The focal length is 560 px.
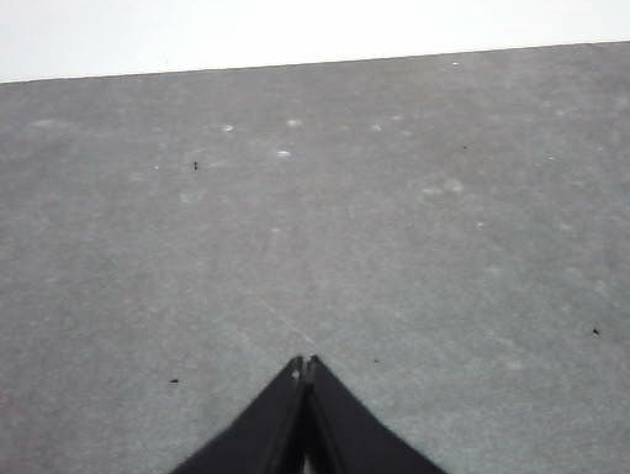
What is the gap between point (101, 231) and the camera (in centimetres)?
39.1

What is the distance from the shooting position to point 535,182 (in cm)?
44.3

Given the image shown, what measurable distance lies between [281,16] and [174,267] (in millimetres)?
454

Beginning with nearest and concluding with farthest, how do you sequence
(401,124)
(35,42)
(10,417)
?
1. (10,417)
2. (401,124)
3. (35,42)

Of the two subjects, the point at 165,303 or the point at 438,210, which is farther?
the point at 438,210

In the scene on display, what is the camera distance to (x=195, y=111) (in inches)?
23.31

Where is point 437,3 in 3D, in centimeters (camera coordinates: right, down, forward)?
(15.3, -29.3, 72.2)

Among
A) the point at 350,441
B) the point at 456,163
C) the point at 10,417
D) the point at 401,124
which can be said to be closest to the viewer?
the point at 350,441

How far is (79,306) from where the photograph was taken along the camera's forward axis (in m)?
0.322

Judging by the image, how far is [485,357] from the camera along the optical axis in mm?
283

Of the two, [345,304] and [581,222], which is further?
[581,222]

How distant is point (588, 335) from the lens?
29.5cm

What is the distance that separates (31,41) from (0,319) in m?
0.463

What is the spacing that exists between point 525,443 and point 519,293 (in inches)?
4.22

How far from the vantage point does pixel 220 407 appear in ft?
0.846

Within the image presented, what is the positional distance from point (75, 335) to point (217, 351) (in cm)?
8.0

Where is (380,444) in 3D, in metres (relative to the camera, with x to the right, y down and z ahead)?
(0.010, 0.033, 0.088)

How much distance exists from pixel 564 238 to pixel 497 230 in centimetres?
4.2

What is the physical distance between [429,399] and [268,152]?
0.301 m

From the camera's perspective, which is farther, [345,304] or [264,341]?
[345,304]

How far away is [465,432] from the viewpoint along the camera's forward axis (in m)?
0.244

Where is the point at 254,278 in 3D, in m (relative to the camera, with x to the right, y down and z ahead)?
(-0.037, 0.025, 0.343)

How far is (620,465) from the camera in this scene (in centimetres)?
22.9
